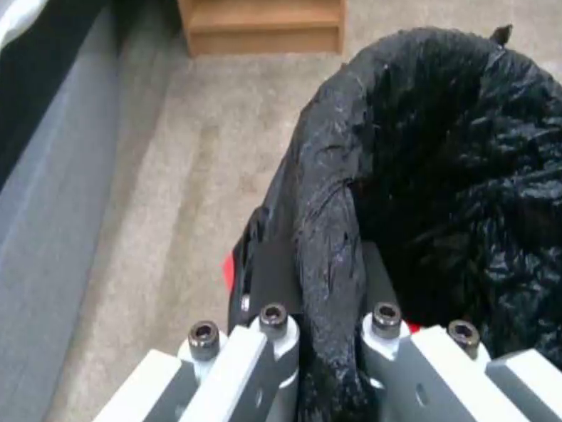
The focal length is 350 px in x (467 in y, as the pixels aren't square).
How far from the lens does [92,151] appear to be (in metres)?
0.648

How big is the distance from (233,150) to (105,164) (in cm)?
25.6

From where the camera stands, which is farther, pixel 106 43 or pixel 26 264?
pixel 106 43

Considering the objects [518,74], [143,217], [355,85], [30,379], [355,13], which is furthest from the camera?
[355,13]

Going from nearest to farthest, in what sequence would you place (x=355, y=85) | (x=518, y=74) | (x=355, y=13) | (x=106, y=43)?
(x=355, y=85) → (x=518, y=74) → (x=106, y=43) → (x=355, y=13)

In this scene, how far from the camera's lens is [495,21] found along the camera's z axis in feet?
2.954

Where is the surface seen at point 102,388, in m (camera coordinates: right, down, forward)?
(-0.266, 0.198, 0.508)

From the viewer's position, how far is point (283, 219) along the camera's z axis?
0.133 meters

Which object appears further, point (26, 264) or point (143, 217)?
point (143, 217)

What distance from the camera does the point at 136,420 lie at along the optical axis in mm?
71

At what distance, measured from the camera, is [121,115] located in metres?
0.825

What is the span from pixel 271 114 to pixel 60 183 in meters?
0.424

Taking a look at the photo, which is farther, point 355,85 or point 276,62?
point 276,62

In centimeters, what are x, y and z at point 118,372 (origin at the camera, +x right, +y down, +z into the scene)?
(-24.5, 18.3, 51.8)

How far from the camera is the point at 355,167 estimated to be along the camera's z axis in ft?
0.410

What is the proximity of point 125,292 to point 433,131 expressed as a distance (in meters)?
0.550

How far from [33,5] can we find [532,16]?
3.480ft

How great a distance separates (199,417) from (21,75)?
22.13 inches

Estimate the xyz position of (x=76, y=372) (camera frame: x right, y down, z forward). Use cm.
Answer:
(-31.3, 18.5, 52.3)

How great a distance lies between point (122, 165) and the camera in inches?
29.22

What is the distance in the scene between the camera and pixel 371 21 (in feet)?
3.085

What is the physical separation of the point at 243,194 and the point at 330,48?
0.399 m

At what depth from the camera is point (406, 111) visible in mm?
159
